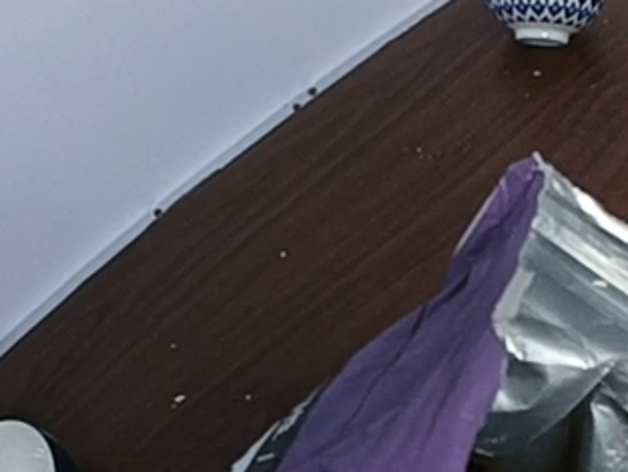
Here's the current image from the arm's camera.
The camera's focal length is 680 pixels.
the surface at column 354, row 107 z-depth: 62.4 cm.
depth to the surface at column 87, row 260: 61.5 cm.
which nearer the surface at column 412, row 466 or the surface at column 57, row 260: The surface at column 412, row 466.
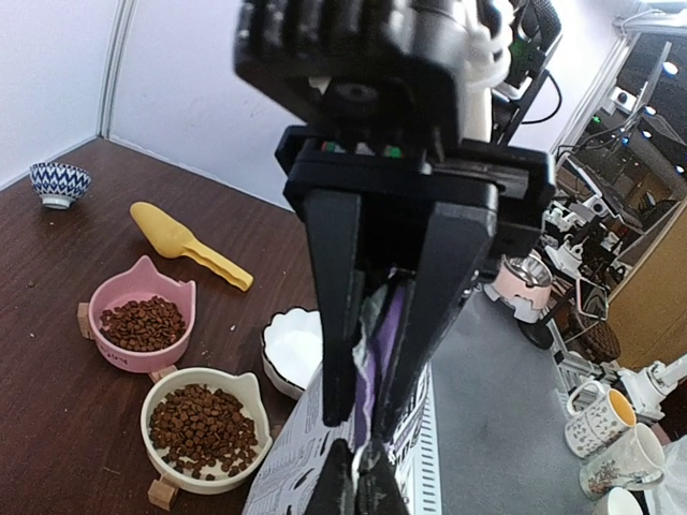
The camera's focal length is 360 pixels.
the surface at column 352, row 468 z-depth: 7.7 cm.
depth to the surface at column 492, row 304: 82.2 cm.
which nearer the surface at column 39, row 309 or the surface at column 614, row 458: The surface at column 39, row 309.
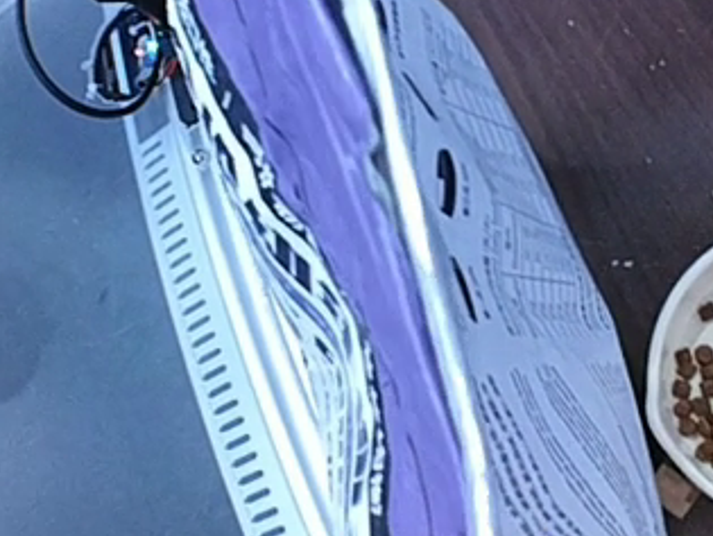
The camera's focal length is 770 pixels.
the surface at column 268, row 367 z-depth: 43.4 cm.
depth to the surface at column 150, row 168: 51.0 cm.
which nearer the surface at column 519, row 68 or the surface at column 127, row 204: The surface at column 519, row 68.
